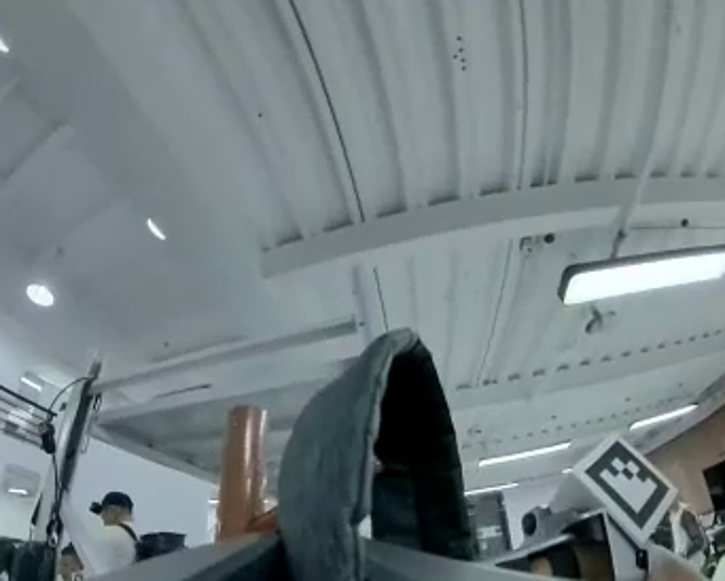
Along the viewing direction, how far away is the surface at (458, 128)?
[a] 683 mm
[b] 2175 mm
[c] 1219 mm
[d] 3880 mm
c
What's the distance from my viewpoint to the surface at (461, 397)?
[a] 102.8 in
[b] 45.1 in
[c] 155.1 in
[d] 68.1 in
a
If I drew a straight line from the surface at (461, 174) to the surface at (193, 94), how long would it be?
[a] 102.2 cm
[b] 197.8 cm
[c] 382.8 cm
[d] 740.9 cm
a
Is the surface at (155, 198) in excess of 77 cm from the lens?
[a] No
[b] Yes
b
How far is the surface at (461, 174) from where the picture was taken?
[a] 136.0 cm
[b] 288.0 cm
a
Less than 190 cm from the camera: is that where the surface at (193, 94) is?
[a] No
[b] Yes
b
